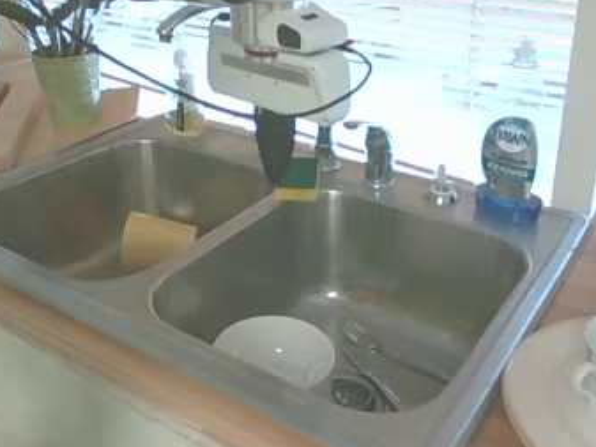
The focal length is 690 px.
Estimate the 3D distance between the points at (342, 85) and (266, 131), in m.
0.128
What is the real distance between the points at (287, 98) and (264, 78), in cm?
3.9
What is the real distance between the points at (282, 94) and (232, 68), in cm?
8.4
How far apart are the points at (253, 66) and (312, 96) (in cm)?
9.5
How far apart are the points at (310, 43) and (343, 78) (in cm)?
5.8
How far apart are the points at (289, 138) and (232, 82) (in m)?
0.095
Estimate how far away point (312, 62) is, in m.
0.701
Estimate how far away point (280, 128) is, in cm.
79.1
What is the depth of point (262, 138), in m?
0.820
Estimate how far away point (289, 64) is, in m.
0.735
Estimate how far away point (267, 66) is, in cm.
76.5
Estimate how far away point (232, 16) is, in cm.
74.0
